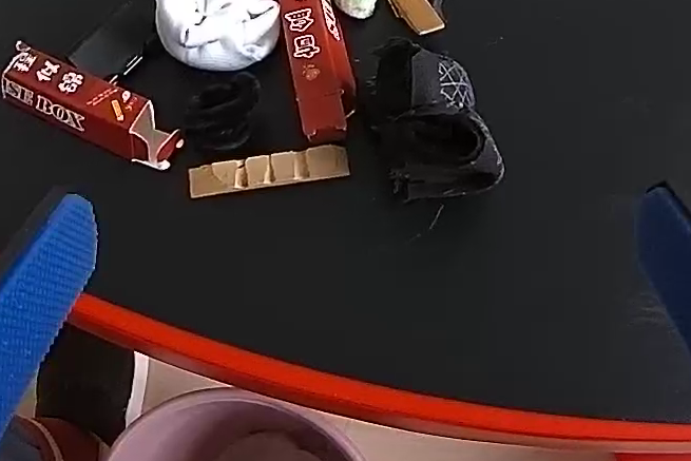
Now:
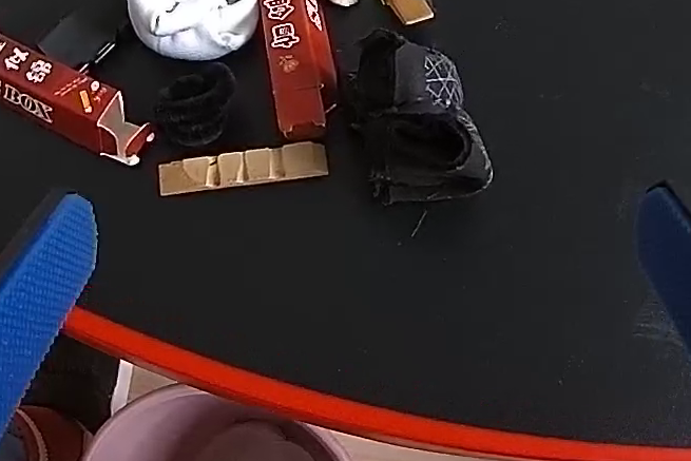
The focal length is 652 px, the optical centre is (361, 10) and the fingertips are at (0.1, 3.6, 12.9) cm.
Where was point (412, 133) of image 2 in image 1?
[428, 133]
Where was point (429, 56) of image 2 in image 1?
[443, 62]
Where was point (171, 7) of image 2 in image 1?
[199, 21]
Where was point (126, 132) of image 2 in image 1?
[157, 139]
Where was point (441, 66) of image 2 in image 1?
[454, 72]
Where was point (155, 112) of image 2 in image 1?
[184, 119]
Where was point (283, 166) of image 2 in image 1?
[307, 167]
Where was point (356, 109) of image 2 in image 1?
[374, 113]
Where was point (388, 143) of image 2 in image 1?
[406, 143]
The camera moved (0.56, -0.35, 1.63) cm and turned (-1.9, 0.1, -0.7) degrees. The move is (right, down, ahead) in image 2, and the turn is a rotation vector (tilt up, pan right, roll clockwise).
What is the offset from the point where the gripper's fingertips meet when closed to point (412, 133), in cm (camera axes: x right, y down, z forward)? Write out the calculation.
In image 1: (428, 133)
Lens distortion: small
With the camera's turn undone = (428, 133) rotated by (1.9, -0.1, 0.7) degrees = (425, 112)
Parallax in y = 112 − 133 = -21 px
Pixels from centre = 112 − 10 = 102 px
Depth = (focal length × move down − pixels from centre × move ahead) ÷ parallax = (652 × (-0.35) − 102 × 1.63) ÷ (-21) = (-228.2 − 166.26) ÷ (-21) = -394.46 ÷ (-21) = 18.8 cm
Right of the camera = (x − centre x) × depth ÷ focal length = (412 − 361) × 18.8 ÷ 652 = 1.5 cm
Down from the camera = (y − centre y) × depth ÷ focal length = (133 − 10) × 18.8 ÷ 652 = 3.5 cm
Offset = (right, down, depth) − fingertips = (1.5, 3.5, 18.8) − (0.1, 3.6, 12.9) = (1.4, -0.1, 5.9) cm
Between the fingers? no
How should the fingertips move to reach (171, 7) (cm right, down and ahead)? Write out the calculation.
In image 1: (199, 21)
Lens distortion: small
With the camera's turn undone = (199, 21) rotated by (1.9, -0.1, 0.7) degrees = (198, -3)
Parallax in x = 198 − 171 = 27 px
Pixels from centre = 198 − 361 = -163 px
Depth = (focal length × move right − pixels from centre × move ahead) ÷ parallax = (652 × 0.56 − (-163) × 1.63) ÷ 27 = (365.12 − (-265.69)) ÷ 27 = 630.81 ÷ 27 = 23.4 cm
Right of the camera ≈ -7.0 cm
Down from the camera ≈ -0.1 cm
Offset = (right, down, depth) − fingertips = (-7.0, -0.1, 23.4) − (0.1, 3.6, 12.9) = (-7.1, -3.7, 10.5) cm
Between the fingers? no
